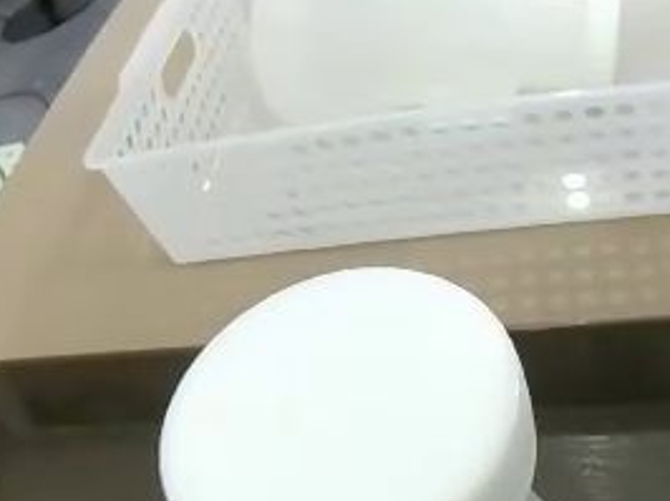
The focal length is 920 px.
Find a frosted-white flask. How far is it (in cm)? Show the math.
Location: (363, 23)
Edge pixels: (253, 23), (618, 23)
Size in pixels = 618 - 253 = 365 px
Physical size: about 16.5 cm
Distance from the camera = focal length * physical size / size in pixels = 920 * 16.5 / 365 = 41.6 cm
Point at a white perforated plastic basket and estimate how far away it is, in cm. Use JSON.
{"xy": [217, 177], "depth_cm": 36.6}
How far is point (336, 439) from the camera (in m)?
0.113
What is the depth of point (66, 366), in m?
0.357
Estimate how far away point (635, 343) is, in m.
0.303
